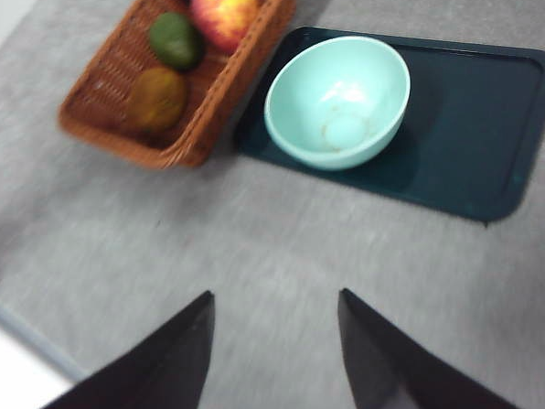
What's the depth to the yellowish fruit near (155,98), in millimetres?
Around 442mm.
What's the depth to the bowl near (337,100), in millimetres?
Around 396mm.
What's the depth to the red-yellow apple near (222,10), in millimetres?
Around 418mm.
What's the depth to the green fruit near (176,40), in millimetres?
Around 453mm.
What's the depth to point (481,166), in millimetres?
Around 332mm.
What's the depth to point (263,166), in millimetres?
Around 412mm.
